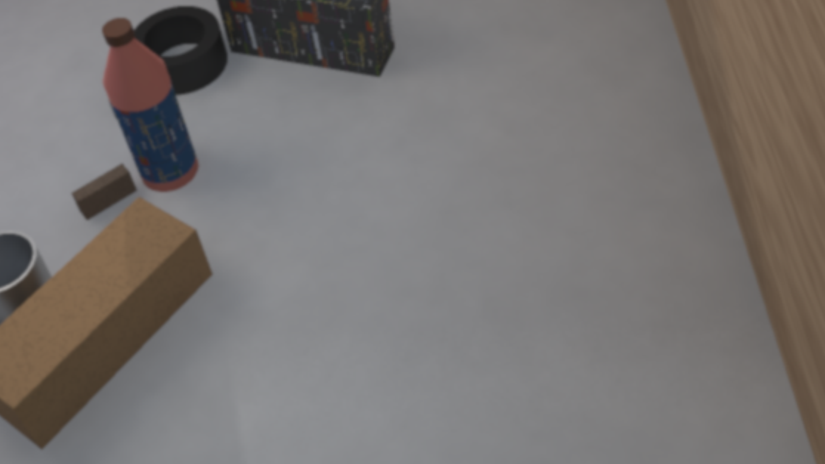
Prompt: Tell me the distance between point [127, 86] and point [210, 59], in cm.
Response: 21.9

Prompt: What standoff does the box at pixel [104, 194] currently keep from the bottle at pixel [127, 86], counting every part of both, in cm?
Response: 1.1

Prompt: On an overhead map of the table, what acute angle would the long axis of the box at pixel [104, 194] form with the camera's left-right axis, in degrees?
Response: 39

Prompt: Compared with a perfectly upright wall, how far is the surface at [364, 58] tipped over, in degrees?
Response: 0

